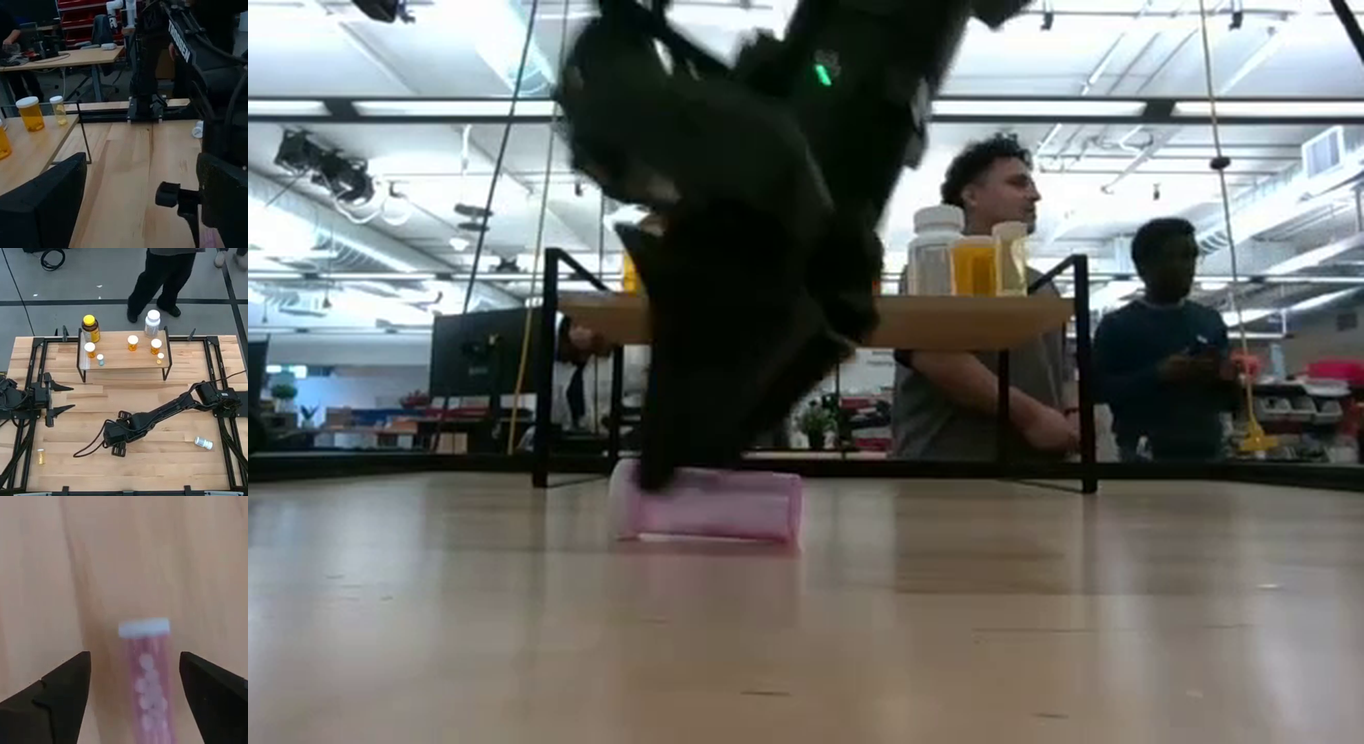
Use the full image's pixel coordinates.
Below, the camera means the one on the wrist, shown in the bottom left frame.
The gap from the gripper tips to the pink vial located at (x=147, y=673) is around 2.2 centimetres.
